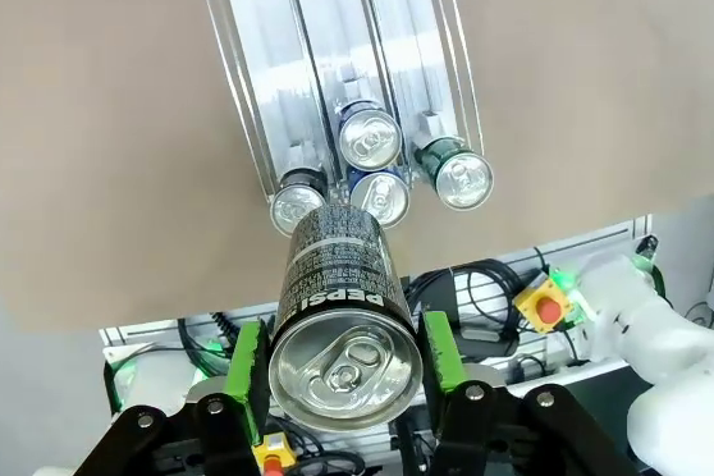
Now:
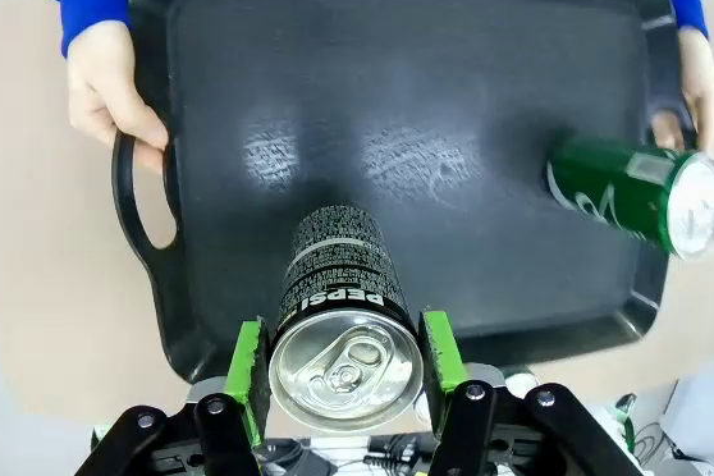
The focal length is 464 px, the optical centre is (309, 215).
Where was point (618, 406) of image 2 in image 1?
[640, 251]
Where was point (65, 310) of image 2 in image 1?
[41, 214]
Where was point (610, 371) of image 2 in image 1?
[607, 191]
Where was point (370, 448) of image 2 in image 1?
hidden
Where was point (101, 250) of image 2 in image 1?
[61, 144]
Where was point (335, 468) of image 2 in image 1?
hidden
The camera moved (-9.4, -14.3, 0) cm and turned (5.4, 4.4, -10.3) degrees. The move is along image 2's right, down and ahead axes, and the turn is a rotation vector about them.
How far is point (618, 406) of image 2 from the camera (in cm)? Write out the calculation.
Same point in image 1: (640, 251)
Lens distortion: too large to triangulate
Depth by eye ≈ 72.5 cm
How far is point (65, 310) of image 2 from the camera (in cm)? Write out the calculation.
Same point in image 1: (41, 214)
Lens distortion: too large to triangulate
Depth by eye ≈ 54.1 cm
